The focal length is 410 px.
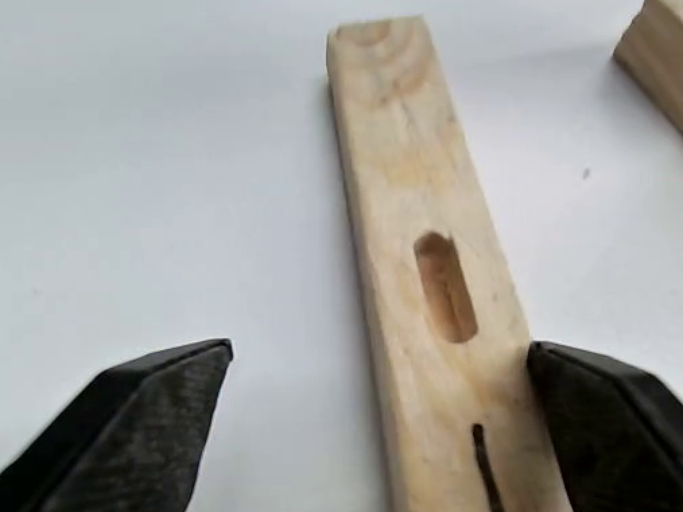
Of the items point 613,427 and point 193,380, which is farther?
point 193,380

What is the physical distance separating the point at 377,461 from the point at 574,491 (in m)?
0.048

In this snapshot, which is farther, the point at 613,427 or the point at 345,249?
the point at 345,249

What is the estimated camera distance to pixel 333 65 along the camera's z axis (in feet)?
0.522

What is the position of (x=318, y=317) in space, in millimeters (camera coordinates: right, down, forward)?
(-7, 18, 120)

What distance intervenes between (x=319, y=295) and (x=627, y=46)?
0.562 ft

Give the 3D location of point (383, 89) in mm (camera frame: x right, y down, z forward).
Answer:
(15, -55, 147)

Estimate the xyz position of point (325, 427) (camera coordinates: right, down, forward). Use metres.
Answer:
(-0.004, 0.045, 0.102)

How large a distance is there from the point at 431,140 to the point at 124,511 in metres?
0.121

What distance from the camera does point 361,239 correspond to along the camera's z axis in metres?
0.117

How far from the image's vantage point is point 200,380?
0.082 m

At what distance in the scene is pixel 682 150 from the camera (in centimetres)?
15.5

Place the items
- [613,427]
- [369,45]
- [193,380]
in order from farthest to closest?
[369,45]
[193,380]
[613,427]

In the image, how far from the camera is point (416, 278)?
4.16 inches

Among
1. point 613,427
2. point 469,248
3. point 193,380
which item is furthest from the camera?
point 469,248

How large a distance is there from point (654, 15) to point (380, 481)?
0.658 ft

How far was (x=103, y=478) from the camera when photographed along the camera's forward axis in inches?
2.16

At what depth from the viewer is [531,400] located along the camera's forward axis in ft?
0.285

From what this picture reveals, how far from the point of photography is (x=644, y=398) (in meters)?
0.056

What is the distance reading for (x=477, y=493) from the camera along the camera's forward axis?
3.02 inches

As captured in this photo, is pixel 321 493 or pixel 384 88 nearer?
pixel 321 493

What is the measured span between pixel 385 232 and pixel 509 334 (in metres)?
0.043
